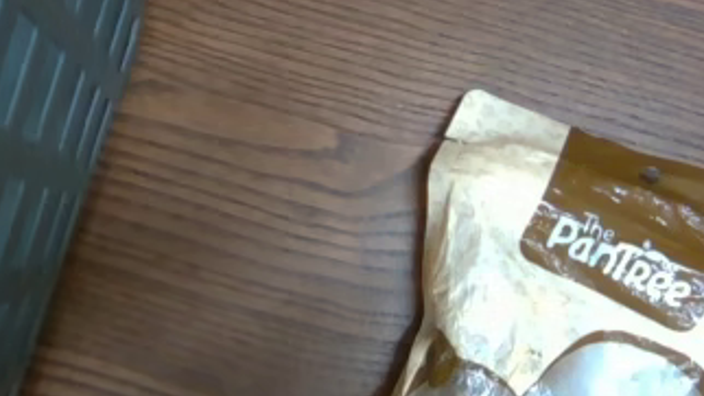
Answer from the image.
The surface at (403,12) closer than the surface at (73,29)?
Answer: No
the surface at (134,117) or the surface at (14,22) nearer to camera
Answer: The surface at (14,22)
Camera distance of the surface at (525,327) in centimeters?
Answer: Approximately 26.7 centimeters
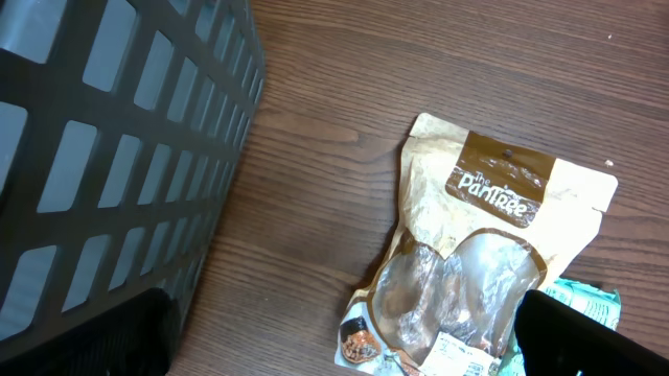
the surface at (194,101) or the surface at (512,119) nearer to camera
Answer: The surface at (194,101)
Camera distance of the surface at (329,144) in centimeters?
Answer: Approximately 30.4 centimeters
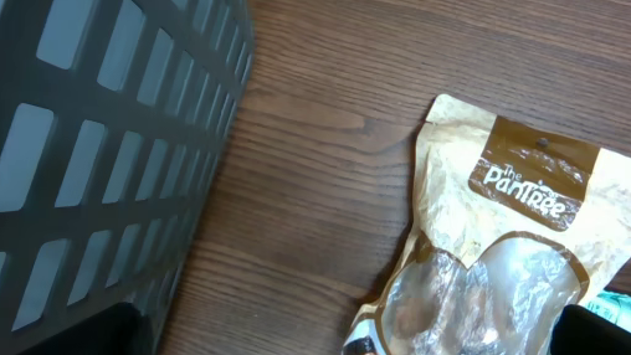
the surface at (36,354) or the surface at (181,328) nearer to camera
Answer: The surface at (36,354)
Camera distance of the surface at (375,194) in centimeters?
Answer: Approximately 29.8 centimeters
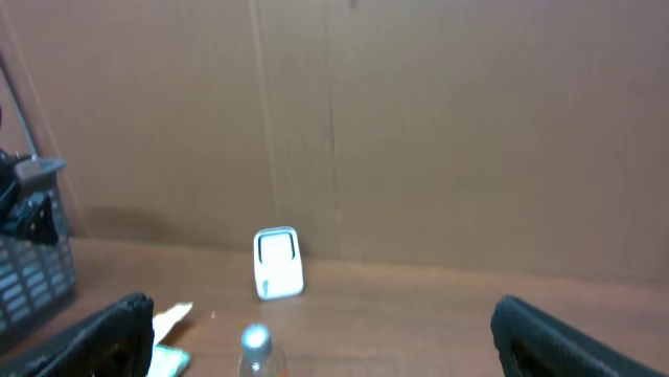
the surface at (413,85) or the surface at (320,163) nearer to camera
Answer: The surface at (413,85)
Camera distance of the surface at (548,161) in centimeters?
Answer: Approximately 58.5 centimeters
